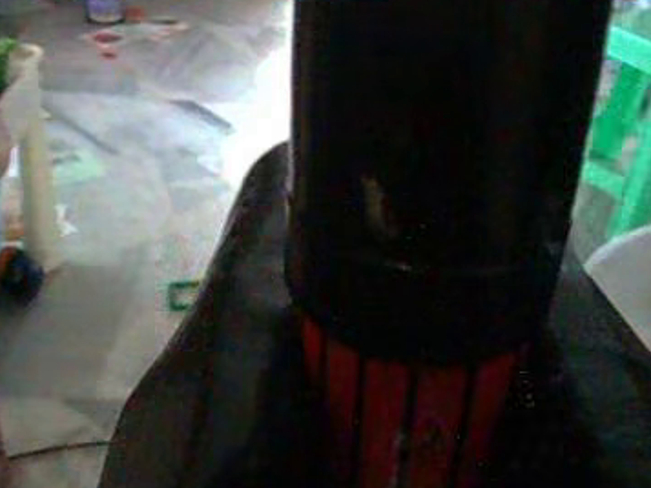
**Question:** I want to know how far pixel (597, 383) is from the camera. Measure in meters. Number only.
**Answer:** 0.061

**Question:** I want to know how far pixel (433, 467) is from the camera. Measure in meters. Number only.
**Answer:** 0.068

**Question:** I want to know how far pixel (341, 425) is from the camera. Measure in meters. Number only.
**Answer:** 0.067

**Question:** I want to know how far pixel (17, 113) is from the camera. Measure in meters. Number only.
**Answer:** 1.031

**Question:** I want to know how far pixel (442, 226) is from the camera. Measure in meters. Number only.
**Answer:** 0.056

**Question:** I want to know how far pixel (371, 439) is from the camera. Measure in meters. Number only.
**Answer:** 0.067

